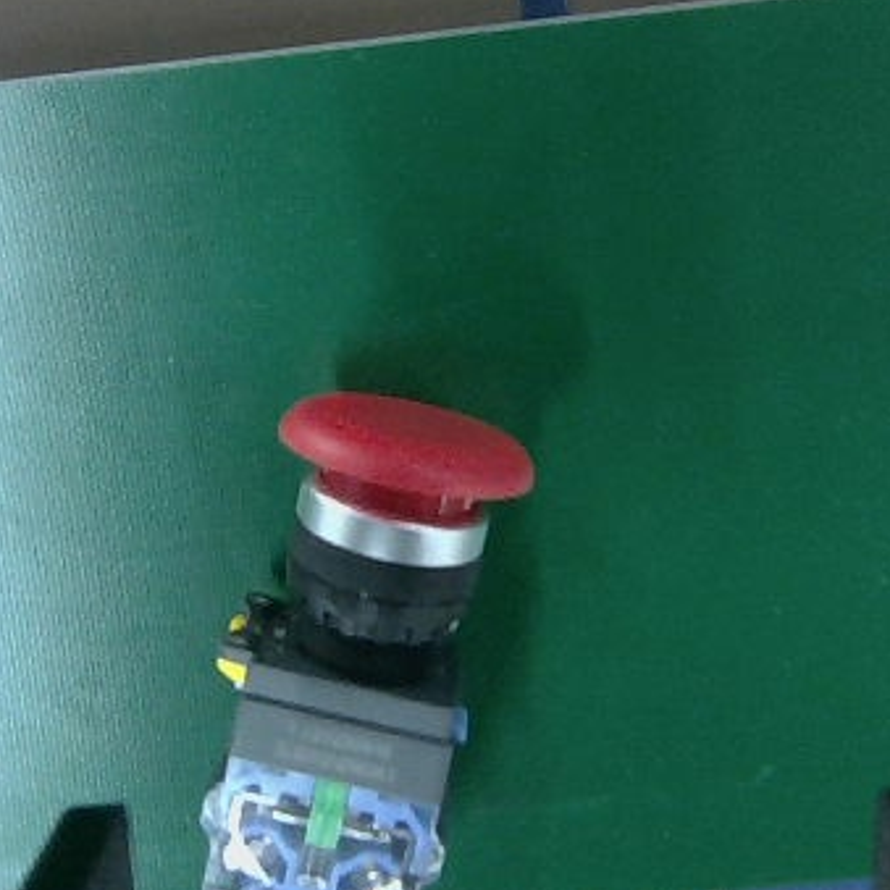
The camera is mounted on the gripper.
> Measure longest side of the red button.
approximately 4.0 cm
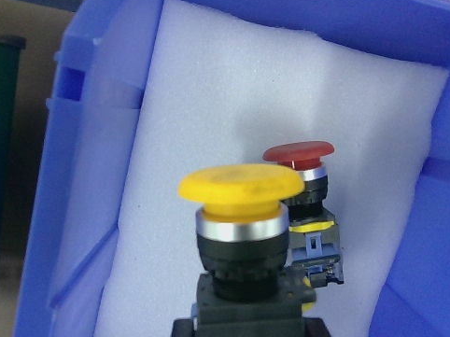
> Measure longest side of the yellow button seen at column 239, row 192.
approximately 4.1 cm
